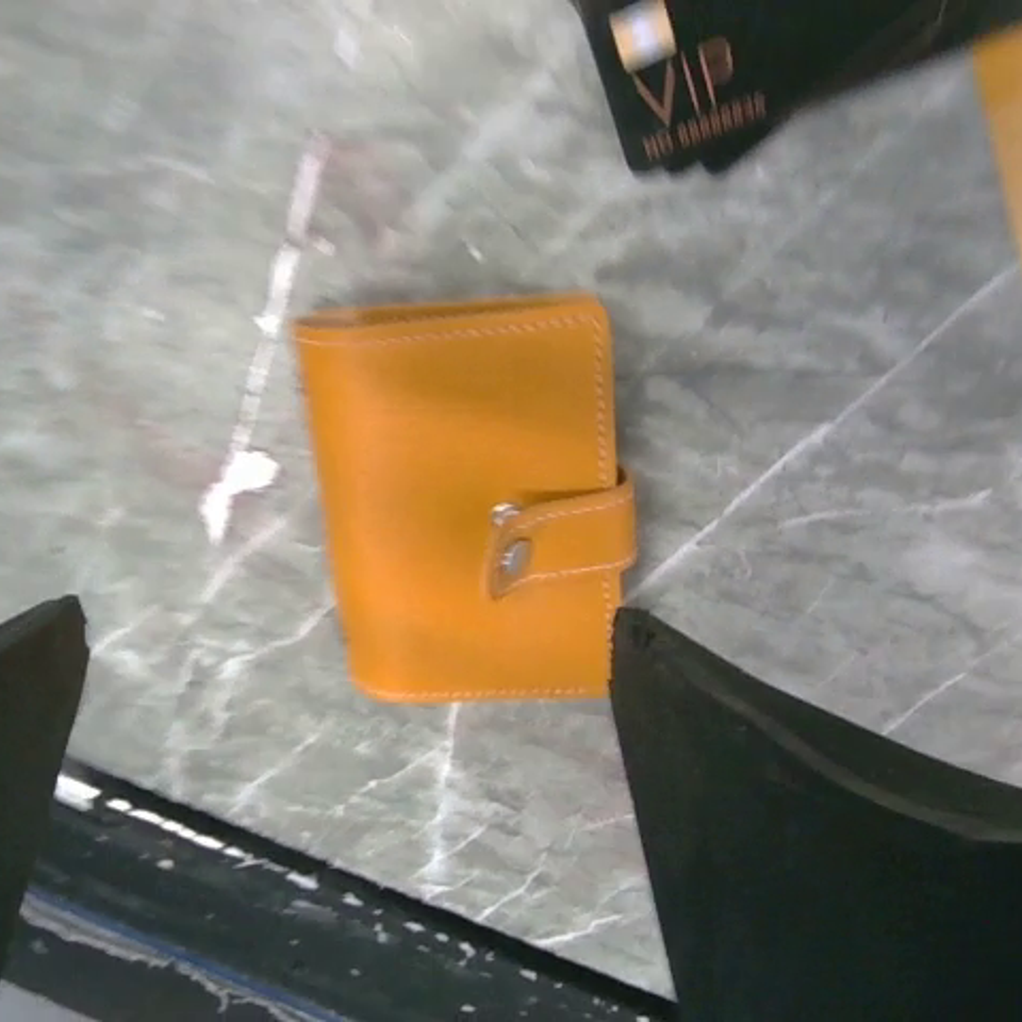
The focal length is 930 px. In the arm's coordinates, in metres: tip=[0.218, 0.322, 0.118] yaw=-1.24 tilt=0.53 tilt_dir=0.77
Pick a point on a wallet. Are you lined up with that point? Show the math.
Wallet: pixel (456, 392)
Spot straight below the gripper: (436, 460)
Offset right in the picture: about 0.005 m
Offset up in the picture: about 0.016 m
Picture right, in the arm's axes = (cos(yaw), sin(yaw)) = (cos(-1.24), sin(-1.24)) = (0.325, -0.946)
Picture up, in the arm's axes = (-sin(yaw), cos(yaw)) = (0.946, 0.325)
Move = offset right * picture right + offset up * picture up = 0.005 * (0.325, -0.946) + 0.016 * (0.946, 0.325) = (0.017, 0.000) m
Goal = tip + move = (0.218, 0.322) + (0.017, 0.000) = (0.235, 0.322) m
Distance to move = sqrt(0.017^2 + 0.000^2) = 0.017 m
Lined up (within 0.02 m)? 0.017 < 0.02, so yes
